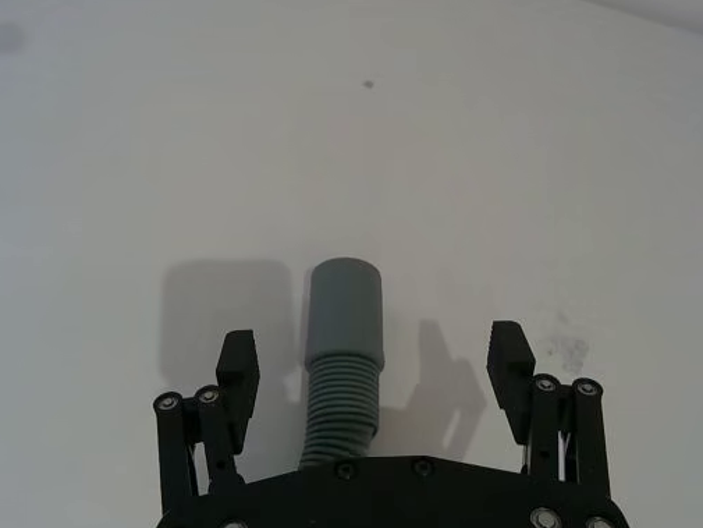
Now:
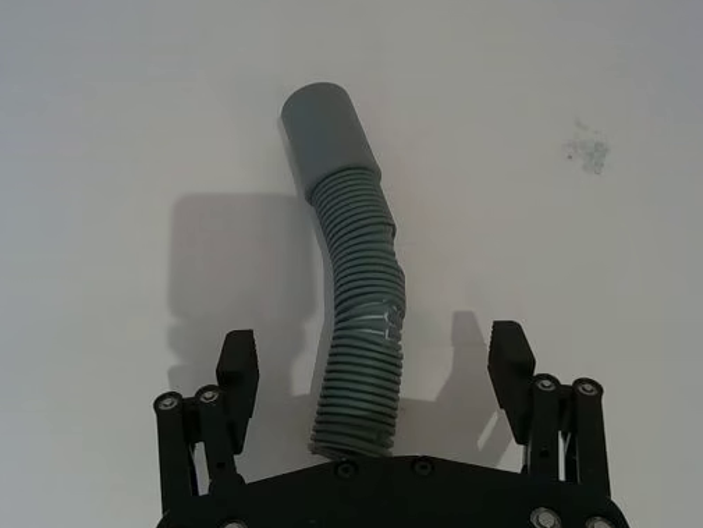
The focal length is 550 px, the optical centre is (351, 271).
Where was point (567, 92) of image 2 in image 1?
[551, 286]
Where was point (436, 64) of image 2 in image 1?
[425, 242]
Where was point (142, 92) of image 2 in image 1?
[131, 237]
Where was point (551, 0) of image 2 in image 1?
[543, 188]
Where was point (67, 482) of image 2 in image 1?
out of view
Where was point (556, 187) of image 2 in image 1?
hidden
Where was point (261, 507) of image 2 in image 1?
on the gripper
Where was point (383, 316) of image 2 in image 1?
out of view
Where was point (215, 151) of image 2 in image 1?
[193, 308]
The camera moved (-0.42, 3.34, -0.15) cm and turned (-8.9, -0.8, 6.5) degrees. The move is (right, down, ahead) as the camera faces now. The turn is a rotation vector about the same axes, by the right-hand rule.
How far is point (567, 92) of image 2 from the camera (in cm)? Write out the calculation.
Same point in image 1: (551, 286)
Lens distortion: small
Corrected for the turn = (551, 286) rotated by (8.9, 0.8, -6.5) degrees = (558, 177)
Disparity in y = 177 − 92 = 85 px
Pixels from centre = 177 − 271 = -94 px
Depth = (focal length × move down − pixels from centre × move ahead) ÷ disparity = (550 × 3.34 − (-94) × (-0.15)) ÷ 85 = (1837 − 14.1) ÷ 85 = 1822.9 ÷ 85 = 21.4 cm
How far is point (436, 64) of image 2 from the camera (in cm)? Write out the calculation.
Same point in image 1: (425, 242)
Lens distortion: small
Corrected for the turn = (425, 242) rotated by (8.9, 0.8, -6.5) degrees = (426, 146)
Disparity in y = 146 − 64 = 82 px
Pixels from centre = 146 − 271 = -125 px
Depth = (focal length × move down − pixels from centre × move ahead) ÷ disparity = (550 × 3.34 − (-125) × (-0.15)) ÷ 82 = (1837 − 18.75) ÷ 82 = 1818.25 ÷ 82 = 22.2 cm
